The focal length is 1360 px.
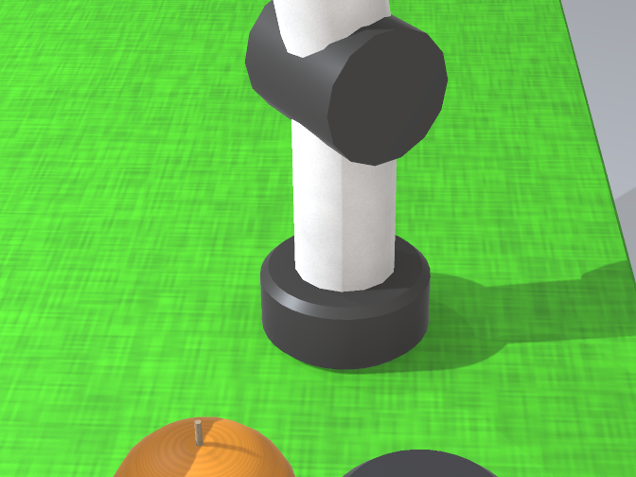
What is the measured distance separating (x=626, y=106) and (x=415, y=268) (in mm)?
2129

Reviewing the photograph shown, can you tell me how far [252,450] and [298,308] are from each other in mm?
140

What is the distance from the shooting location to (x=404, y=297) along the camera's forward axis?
0.626 meters

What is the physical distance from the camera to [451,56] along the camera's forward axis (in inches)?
36.93

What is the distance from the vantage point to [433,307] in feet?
2.225

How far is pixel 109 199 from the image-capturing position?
2.542ft

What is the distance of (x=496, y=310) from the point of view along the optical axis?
26.56 inches

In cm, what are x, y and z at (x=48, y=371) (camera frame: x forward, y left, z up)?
(63.6, 12.6, -6.2)

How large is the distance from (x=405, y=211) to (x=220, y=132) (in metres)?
0.147

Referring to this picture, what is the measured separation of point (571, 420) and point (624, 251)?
148 millimetres

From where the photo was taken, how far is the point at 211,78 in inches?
35.96

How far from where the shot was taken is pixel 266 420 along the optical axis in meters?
0.604

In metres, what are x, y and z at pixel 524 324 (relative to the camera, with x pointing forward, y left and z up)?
(0.665, -0.100, -0.042)

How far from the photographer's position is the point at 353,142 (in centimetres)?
57.2

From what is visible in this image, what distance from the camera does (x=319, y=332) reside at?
62.1 centimetres

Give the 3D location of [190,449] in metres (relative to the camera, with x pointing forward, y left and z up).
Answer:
(0.484, 0.045, -0.075)
